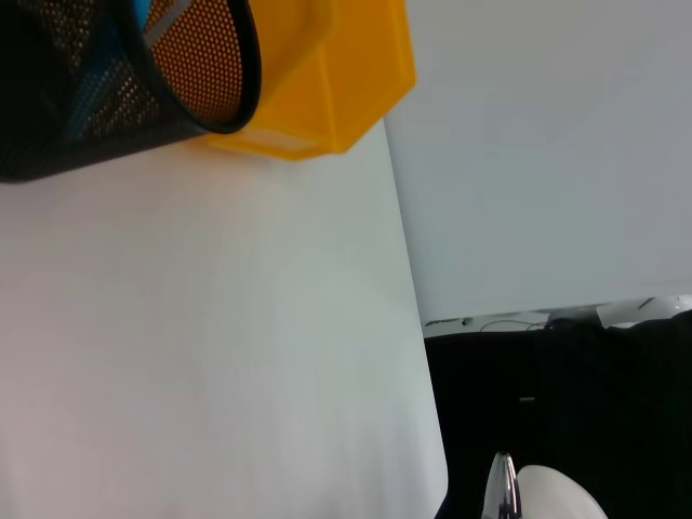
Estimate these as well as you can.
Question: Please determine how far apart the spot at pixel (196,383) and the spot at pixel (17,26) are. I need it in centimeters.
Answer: 21

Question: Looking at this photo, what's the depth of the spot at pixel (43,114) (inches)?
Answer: 9

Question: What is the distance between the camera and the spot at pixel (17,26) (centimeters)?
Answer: 22

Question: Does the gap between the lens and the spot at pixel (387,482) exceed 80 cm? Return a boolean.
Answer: false

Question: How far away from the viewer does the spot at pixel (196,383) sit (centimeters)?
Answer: 37

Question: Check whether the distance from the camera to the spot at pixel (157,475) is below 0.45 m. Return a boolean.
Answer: true

